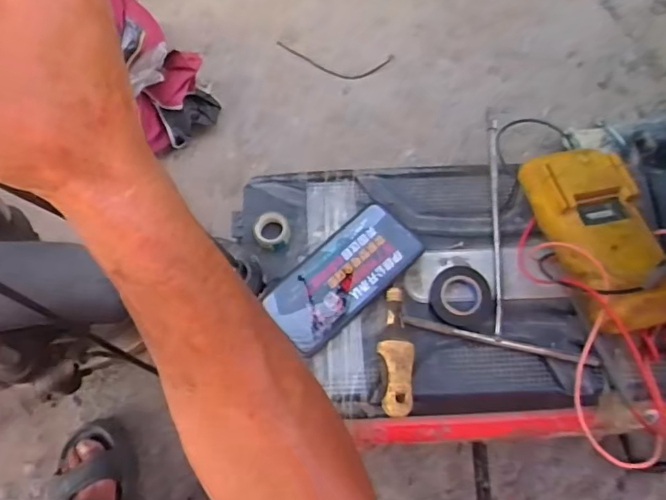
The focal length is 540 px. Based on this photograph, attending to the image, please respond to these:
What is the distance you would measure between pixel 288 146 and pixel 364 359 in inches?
24.20

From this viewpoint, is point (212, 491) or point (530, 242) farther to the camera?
point (530, 242)

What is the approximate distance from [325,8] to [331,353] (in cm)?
91.5

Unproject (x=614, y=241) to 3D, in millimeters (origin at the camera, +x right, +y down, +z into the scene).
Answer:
(259, -8, 494)

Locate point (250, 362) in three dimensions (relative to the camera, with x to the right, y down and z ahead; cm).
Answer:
(-3.8, 5.3, 25.1)

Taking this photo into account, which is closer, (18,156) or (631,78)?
(18,156)

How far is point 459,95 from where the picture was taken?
106.8 cm

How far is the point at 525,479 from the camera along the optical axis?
814 mm

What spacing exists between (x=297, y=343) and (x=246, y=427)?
246 millimetres

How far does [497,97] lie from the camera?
1057 mm

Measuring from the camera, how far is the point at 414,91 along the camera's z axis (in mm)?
1043

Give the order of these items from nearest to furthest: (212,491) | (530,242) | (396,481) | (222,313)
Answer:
(222,313)
(212,491)
(530,242)
(396,481)

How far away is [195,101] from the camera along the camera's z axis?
1041 millimetres

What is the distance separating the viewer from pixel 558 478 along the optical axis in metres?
0.793

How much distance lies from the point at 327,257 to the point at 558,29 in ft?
2.946

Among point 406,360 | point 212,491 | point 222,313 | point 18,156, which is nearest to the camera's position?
point 18,156

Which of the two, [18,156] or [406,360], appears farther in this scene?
[406,360]

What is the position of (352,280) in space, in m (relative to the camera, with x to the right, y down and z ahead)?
(0.019, 0.030, 0.526)

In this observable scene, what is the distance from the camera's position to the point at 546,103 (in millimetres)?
1045

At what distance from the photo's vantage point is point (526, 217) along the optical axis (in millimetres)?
572

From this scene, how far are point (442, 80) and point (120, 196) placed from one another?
3.191 feet

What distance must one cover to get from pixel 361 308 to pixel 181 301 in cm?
31.1

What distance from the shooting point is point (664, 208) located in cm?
58.6
